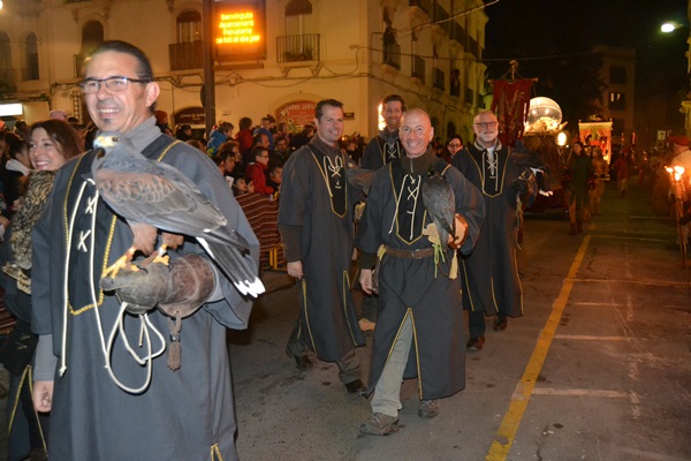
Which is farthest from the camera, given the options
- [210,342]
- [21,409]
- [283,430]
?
[283,430]

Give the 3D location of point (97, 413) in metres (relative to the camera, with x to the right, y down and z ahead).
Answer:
(-0.87, 0.64, 2.20)

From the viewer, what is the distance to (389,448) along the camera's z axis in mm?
4180

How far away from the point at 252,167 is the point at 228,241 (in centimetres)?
811

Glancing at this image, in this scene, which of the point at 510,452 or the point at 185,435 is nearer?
the point at 185,435

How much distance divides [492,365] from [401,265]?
1915 millimetres

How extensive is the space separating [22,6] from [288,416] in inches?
1021

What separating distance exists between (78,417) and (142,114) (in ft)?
3.69

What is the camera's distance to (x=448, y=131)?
3462 centimetres

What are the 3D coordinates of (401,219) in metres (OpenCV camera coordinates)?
(0.40, -0.08, 4.50)

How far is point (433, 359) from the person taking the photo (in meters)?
4.42

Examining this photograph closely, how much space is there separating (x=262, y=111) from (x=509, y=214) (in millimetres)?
17407

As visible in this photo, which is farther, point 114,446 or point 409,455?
point 409,455

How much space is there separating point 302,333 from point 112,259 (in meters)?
3.32

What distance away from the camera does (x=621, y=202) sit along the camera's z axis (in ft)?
83.1

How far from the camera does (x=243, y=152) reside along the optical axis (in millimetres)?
12195

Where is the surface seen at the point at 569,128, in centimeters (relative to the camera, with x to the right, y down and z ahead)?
(1354, -616, 3778)

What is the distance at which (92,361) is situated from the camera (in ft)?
7.26

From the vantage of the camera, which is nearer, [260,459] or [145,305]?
[145,305]

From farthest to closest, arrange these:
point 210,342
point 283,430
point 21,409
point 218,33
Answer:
point 218,33
point 283,430
point 21,409
point 210,342

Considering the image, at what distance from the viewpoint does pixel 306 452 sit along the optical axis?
4.17 meters

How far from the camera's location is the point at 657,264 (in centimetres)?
1088

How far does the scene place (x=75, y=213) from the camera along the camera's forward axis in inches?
90.4
